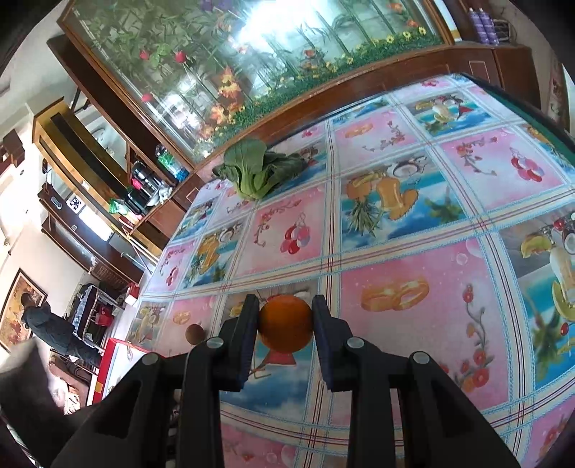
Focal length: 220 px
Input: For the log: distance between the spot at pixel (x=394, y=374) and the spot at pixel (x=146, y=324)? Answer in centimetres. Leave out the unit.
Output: 42.6
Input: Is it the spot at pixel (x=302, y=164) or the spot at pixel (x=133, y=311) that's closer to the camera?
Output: spot at pixel (x=302, y=164)
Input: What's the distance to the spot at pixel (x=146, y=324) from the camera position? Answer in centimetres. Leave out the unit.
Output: 34.2
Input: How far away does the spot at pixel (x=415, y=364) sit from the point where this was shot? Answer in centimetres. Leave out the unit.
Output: 6.1
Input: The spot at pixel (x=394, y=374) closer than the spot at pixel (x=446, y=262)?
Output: yes
